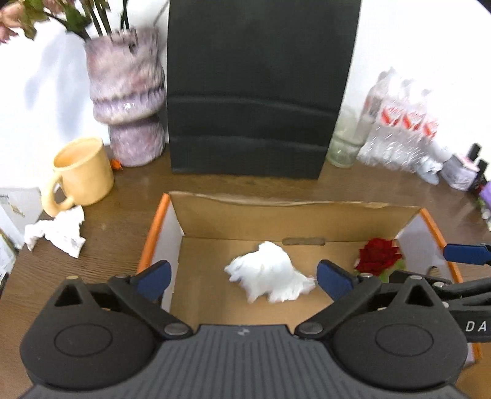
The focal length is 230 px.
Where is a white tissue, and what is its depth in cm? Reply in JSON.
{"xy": [266, 270], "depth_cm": 22.5}
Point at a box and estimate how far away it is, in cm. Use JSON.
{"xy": [196, 232], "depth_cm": 27.3}
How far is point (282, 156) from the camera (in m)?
0.36
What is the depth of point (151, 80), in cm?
29.1
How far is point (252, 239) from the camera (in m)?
0.28
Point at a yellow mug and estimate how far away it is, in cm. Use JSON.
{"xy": [82, 169], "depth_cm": 26.7}
